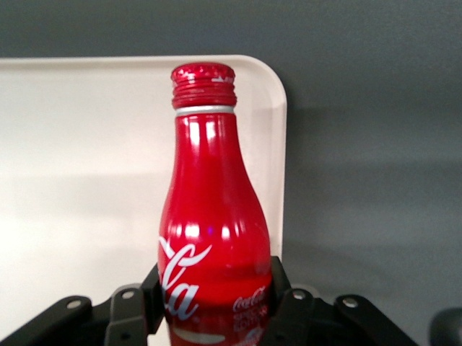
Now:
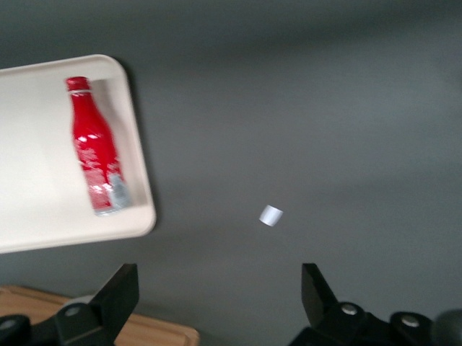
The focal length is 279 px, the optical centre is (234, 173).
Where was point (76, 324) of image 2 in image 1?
on the gripper
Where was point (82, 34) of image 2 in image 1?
[224, 20]
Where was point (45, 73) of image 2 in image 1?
[139, 81]
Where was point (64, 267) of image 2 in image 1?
out of view
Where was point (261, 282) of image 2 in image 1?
out of view
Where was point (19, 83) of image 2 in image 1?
[92, 91]
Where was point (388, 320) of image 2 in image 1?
on the gripper
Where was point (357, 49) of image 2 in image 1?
out of view
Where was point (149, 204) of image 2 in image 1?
out of view
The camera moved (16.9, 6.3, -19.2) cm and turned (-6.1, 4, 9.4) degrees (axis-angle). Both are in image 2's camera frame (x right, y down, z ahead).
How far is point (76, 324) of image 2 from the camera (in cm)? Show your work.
In image 1: it moves with the camera, so can't triangulate
Estimated depth ≈ 8.7 cm
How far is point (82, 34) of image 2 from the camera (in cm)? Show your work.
In image 1: (224, 20)
Lens distortion: small
Corrected for the turn = (224, 20) rotated by (6.1, -4, -9.4) degrees = (174, -17)
Disparity in x = 174 − 82 = 92 px
Pixels from centre = 174 − 234 = -60 px
Depth = (focal length × move right − pixels from centre × move ahead) / disparity = (279 × 16.9 − (-60) × (-19.2)) / 92 = (4715.1 − 1152) / 92 = 3563.1 / 92 = 38.7 cm
